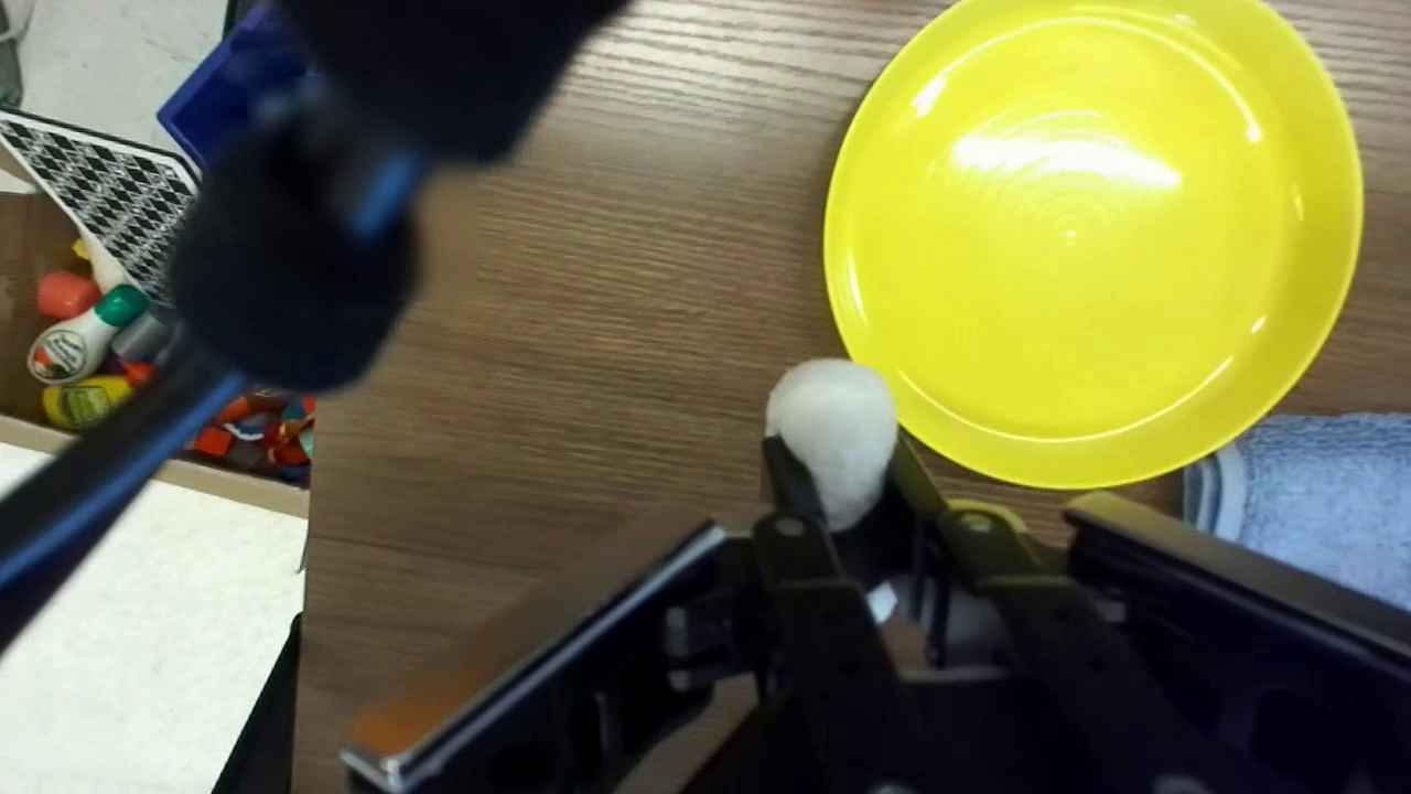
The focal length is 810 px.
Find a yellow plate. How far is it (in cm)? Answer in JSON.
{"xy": [1069, 254], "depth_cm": 30.7}
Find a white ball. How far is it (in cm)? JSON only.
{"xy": [833, 430], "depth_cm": 15.5}
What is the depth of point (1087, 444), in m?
0.32
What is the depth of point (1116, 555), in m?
0.12
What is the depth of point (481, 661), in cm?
9.6
